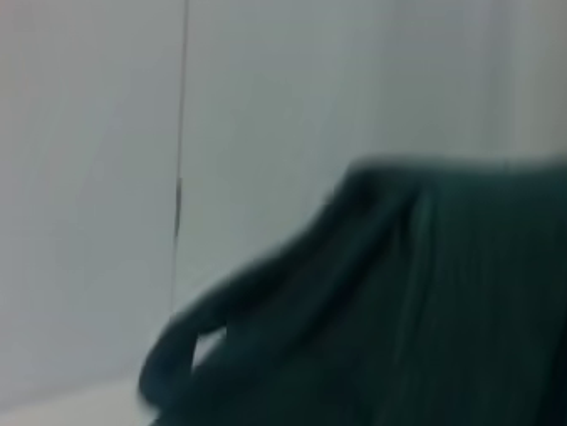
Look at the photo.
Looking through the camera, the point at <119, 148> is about 70 cm away.
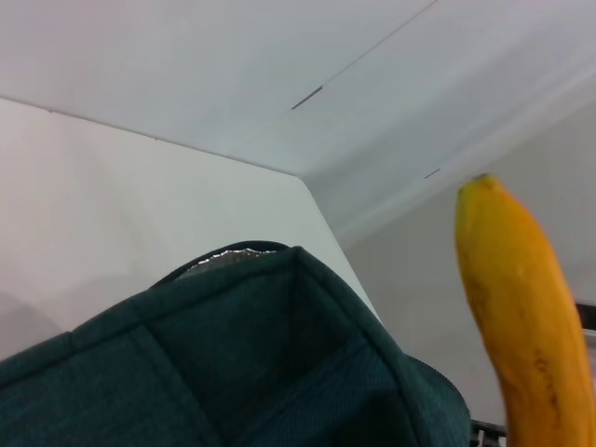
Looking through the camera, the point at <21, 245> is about 35 cm away.
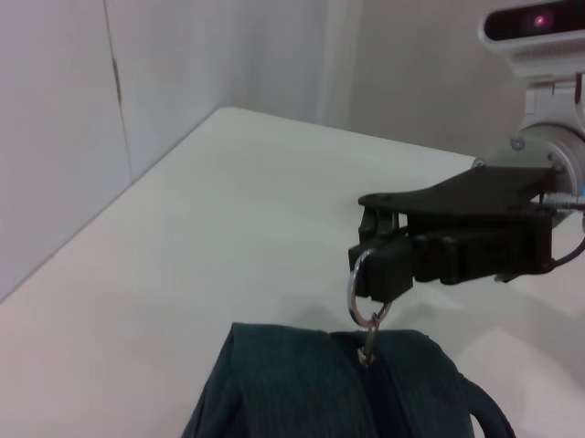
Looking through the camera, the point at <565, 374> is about 45 cm away.
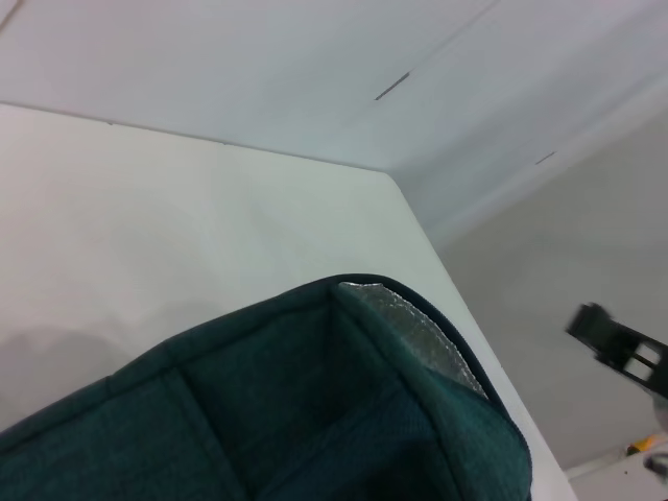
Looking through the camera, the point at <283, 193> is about 62 cm away.
